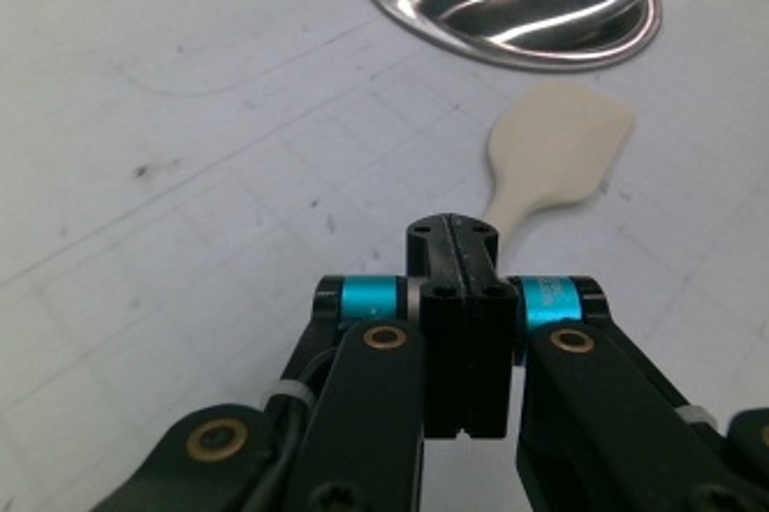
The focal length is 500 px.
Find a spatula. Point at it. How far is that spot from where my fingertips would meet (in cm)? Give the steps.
Where the fingertips would meet: at (441, 267), depth ≈ 11.4 cm
Spatula: at (564, 128), depth ≈ 18.5 cm
Forward = object depth − fingertip depth = 18.5 − 11.4 = 7.1 cm
Right of the fingertips ≈ 5.1 cm
Down from the fingertips ≈ -4.6 cm
Distance = √(forward² + right² + down²) = √(7.1² + 5.1² + (-4.6)²) = 9.9 cm
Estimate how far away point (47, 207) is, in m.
0.140
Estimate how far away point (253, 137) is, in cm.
16.4
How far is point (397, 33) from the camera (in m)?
0.205
